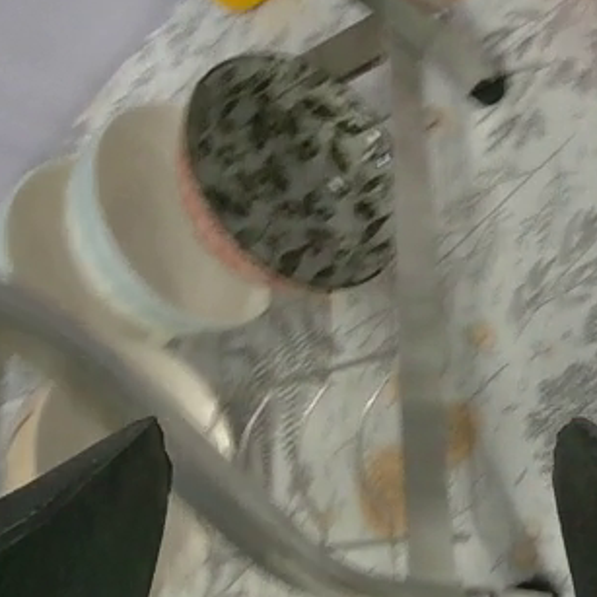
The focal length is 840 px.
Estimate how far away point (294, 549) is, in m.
0.23
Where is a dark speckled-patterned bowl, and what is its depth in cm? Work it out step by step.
Pixel: (284, 135)
Edges: (288, 57), (288, 280)
Apparent span = 280 - 57 = 223 px
Physical span: about 10.8 cm
Depth = focal length * physical span / apparent span = 840 * 10.8 / 223 = 40.7 cm
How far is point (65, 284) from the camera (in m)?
0.42
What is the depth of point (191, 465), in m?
0.21
